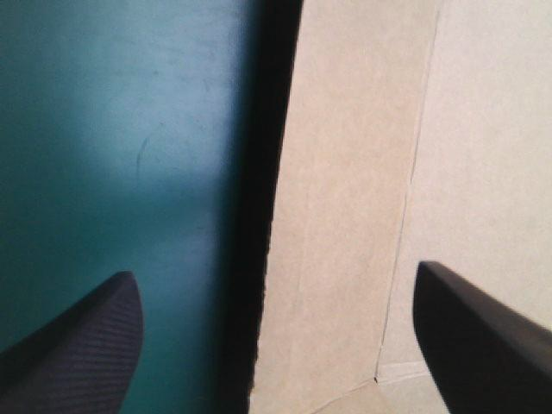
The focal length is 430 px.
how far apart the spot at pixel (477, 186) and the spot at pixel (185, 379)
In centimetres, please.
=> Best guess: 19.7 centimetres.
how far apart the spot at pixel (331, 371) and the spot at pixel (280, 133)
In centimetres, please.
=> Best guess: 12.4 centimetres.
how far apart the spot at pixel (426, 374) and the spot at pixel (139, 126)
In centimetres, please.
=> Best guess: 22.1 centimetres.
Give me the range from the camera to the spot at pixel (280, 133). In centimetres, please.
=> 18.3 centimetres.
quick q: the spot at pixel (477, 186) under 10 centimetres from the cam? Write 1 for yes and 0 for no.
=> 0
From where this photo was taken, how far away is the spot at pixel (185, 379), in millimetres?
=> Looks like 193 millimetres.
